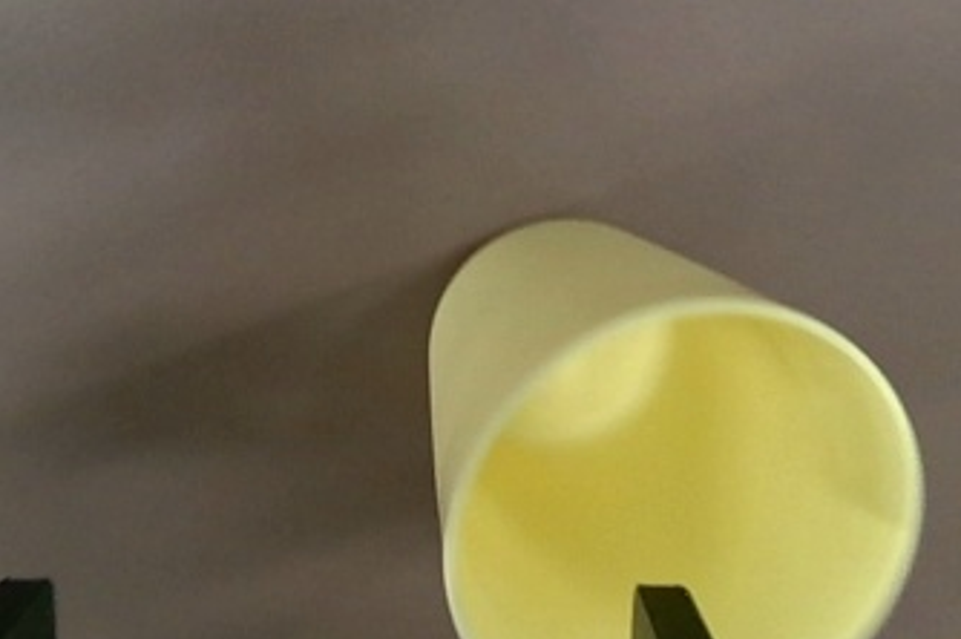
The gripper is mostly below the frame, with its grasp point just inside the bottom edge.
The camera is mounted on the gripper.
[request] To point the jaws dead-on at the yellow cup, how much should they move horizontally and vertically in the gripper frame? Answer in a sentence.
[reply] In the wrist camera view, aligning the jaws with the yellow cup takes a move of 60 mm right and 5 mm up.
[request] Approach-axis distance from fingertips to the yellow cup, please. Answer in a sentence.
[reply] The axial distance from the jaws to the yellow cup is 79 mm.
